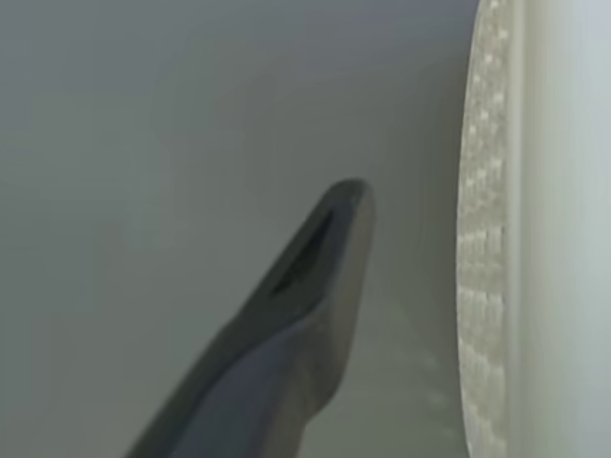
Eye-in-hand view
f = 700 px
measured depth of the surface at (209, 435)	7 cm
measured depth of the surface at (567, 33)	5 cm
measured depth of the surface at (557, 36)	5 cm
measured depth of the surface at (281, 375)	8 cm
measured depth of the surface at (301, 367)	8 cm
